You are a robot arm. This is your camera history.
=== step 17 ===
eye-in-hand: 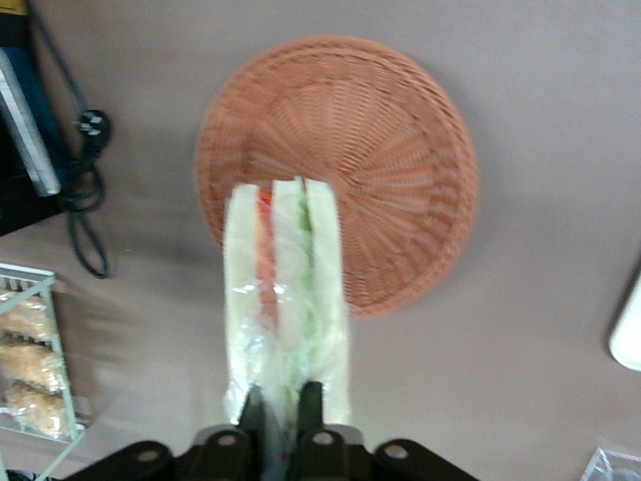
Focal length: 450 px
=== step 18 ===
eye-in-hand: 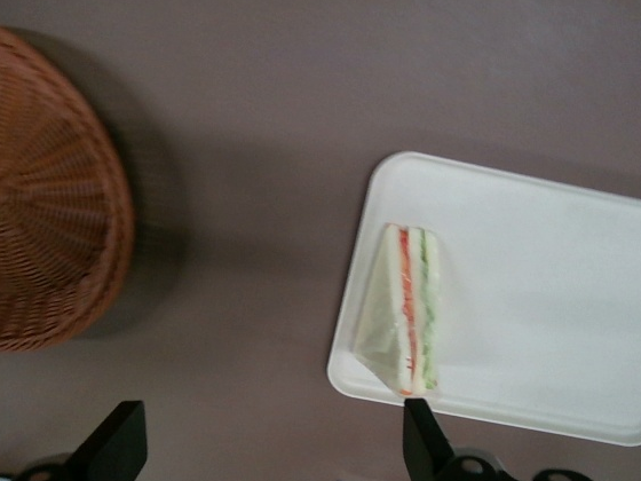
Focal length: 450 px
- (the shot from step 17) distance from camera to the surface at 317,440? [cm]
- around 11.4 centimeters
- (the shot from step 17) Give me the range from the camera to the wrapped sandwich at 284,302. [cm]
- around 15.1 centimeters
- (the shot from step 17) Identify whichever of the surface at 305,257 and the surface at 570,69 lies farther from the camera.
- the surface at 570,69
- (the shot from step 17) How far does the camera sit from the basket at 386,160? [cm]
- around 47.1 centimeters
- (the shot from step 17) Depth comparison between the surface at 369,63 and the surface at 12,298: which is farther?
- the surface at 12,298
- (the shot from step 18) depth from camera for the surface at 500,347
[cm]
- around 44.4 centimeters
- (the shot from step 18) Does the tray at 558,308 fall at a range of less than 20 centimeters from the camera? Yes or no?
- no
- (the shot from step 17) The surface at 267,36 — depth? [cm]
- around 46.9 centimeters
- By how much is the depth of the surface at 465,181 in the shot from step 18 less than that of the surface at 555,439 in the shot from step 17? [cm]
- 17.2 centimeters
